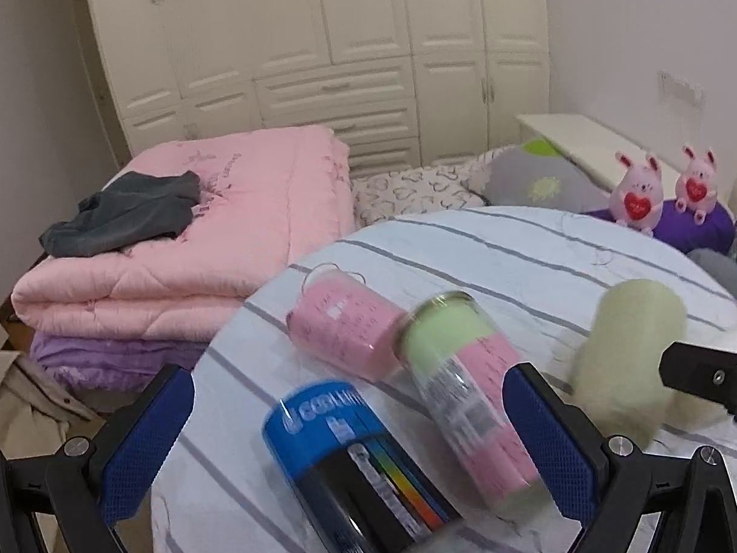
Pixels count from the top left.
If you pull the green cup at pixel x=634, y=350 toward the centre of the photo, on which side of it are you, right or left?
left
Should the operator aim the camera further right or left to push the green cup at pixel x=634, y=350 out of the frame sooner?
left
